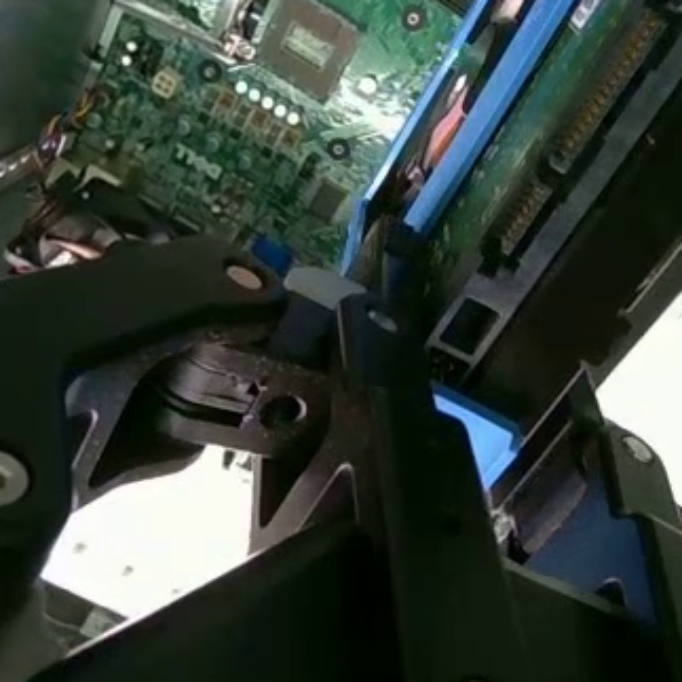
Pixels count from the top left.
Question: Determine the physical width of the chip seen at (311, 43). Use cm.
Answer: 4.1

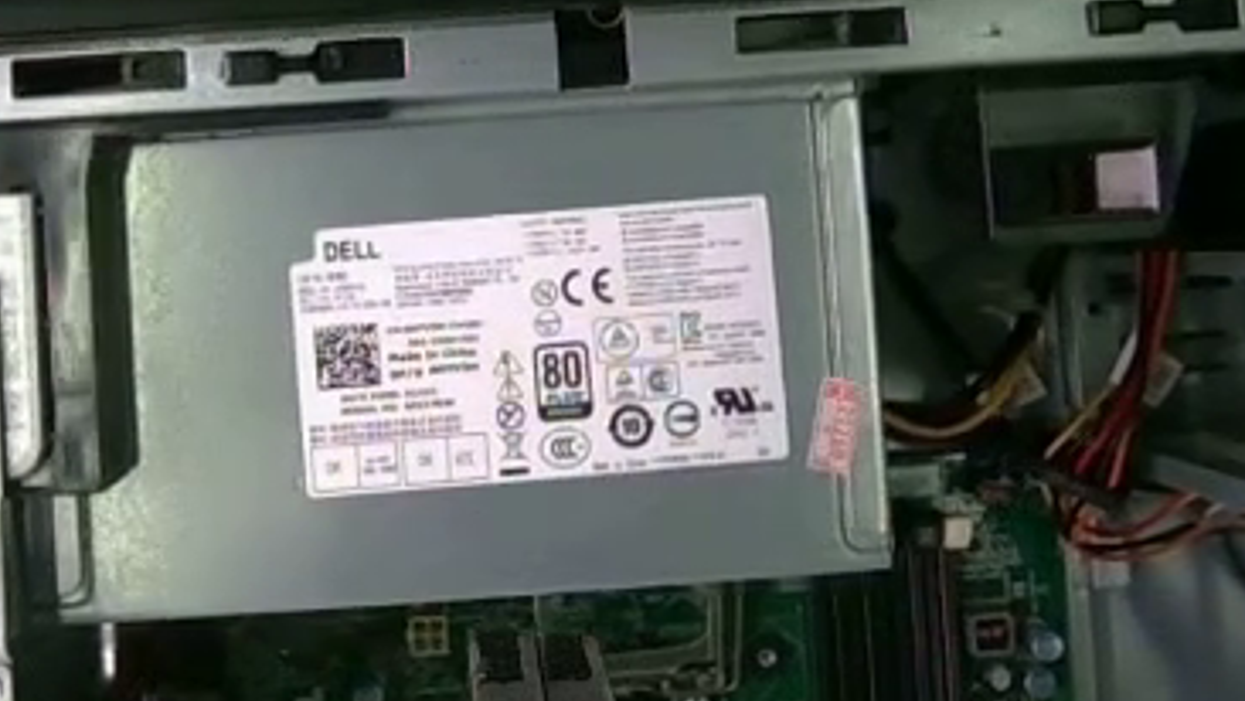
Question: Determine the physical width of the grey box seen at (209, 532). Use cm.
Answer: 7.6

